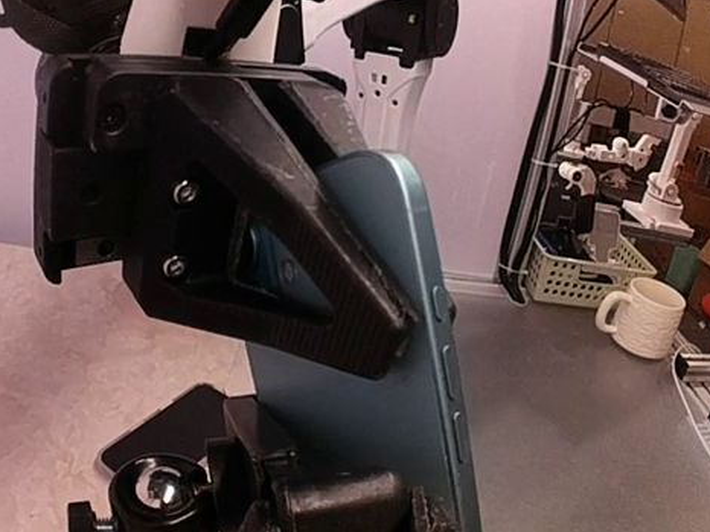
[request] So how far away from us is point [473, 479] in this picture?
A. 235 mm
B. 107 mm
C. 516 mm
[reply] B
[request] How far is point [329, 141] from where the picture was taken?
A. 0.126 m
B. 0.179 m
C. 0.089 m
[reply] A
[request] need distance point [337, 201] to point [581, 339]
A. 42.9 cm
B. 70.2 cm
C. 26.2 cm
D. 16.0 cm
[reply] B
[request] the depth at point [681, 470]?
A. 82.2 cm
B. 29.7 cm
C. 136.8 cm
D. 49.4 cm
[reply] D
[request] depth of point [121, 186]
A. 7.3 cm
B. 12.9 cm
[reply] B
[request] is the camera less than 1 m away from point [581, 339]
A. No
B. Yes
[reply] B
